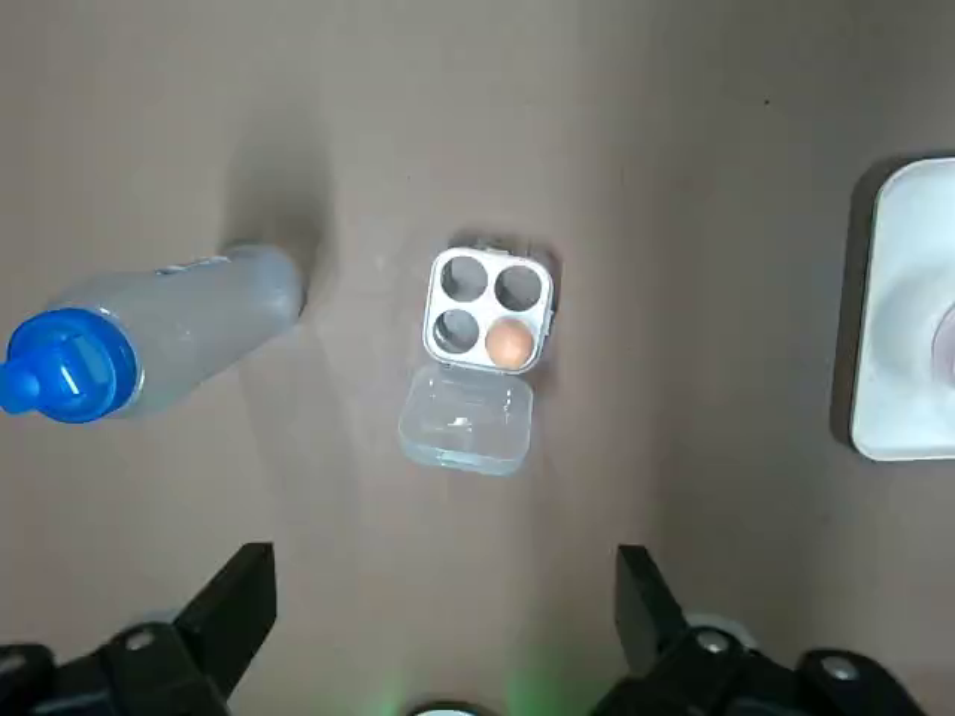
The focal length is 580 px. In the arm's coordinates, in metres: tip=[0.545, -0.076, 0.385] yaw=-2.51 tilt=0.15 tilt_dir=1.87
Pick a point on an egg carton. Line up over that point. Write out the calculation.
Egg carton: pixel (490, 306)
Where the gripper would land: (497, 314)
Gap right in the image ≈ -0.006 m
Gap up in the image ≈ 0.007 m
Image right, in the arm's axes = (cos(yaw), sin(yaw)) = (cos(-2.51), sin(-2.51)) = (-0.807, -0.590)
Image up, in the arm's axes = (-sin(yaw), cos(yaw)) = (0.590, -0.807)
Move = gap right · image right + gap up · image up = -0.006 · (-0.807, -0.590) + 0.007 · (0.590, -0.807) = (0.009, -0.002) m
New position = tip + move = (0.545, -0.076) + (0.009, -0.002) = (0.554, -0.078) m
Length of the move = √(0.009² + (-0.002)²) = 0.009 m
Lined up before the move (within 0.02 m)? 0.009 < 0.02, so yes
